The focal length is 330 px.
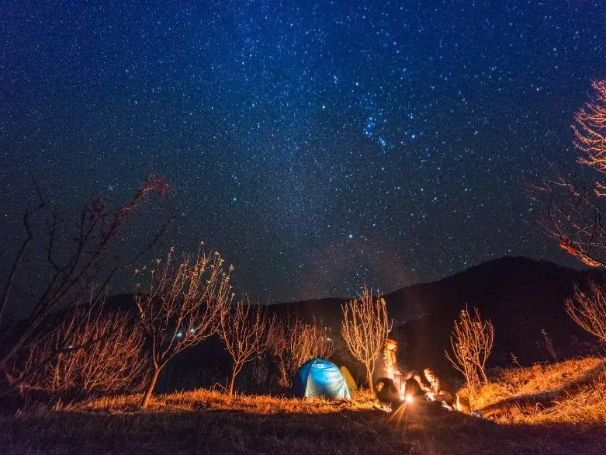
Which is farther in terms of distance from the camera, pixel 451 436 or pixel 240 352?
pixel 240 352

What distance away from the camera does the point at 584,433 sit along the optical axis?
7463 millimetres

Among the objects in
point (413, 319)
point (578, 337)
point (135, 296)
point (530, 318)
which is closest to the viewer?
point (135, 296)

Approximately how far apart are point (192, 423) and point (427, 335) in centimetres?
5653

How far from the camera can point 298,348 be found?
34.0 metres

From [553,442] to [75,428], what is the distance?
985 cm

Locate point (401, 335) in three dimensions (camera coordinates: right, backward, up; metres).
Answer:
(15.45, -51.53, -16.86)

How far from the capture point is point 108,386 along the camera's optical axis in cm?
1808

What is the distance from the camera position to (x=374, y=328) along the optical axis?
894 inches

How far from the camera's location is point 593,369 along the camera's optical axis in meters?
14.6

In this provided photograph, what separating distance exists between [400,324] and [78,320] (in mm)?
57195

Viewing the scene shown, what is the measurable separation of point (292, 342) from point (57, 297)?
34416mm

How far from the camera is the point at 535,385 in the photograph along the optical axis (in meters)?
17.0

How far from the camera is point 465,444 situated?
7009 millimetres

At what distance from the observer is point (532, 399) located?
14287mm

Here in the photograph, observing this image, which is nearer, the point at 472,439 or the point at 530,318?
the point at 472,439

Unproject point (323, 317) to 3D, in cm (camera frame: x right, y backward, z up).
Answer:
(461, -7186, -1963)

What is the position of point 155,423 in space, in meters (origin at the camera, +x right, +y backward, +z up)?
(-3.38, -7.77, -4.51)

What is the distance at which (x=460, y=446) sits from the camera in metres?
6.88

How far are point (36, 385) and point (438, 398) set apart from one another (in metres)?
14.8

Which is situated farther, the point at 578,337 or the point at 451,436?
the point at 578,337

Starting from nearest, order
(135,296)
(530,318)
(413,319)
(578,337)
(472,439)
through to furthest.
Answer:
1. (472,439)
2. (135,296)
3. (578,337)
4. (530,318)
5. (413,319)

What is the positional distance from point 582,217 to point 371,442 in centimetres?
582
